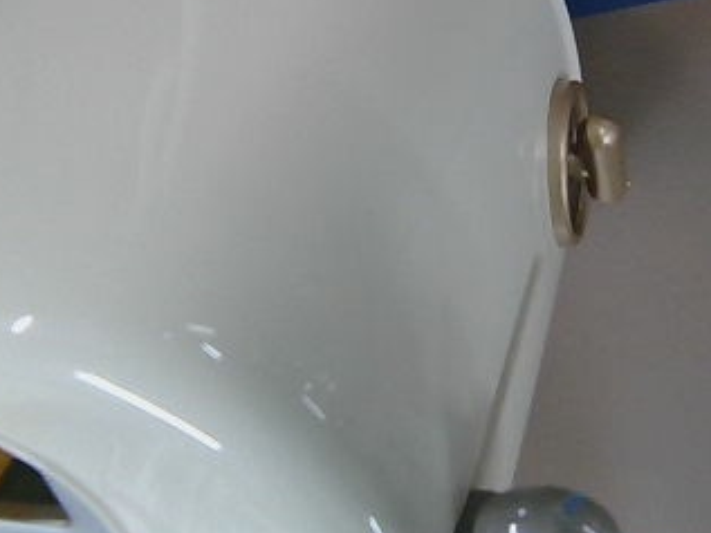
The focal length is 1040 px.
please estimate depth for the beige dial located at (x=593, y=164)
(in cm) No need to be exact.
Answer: Estimated at 23 cm.
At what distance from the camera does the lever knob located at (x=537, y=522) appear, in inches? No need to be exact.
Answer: It's about 6 in away.
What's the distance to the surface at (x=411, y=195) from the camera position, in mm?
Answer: The surface at (x=411, y=195) sits about 174 mm away.
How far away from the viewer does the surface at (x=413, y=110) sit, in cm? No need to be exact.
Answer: 18 cm.
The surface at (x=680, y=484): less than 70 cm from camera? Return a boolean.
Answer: True
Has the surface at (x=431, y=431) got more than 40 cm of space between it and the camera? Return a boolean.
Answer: False
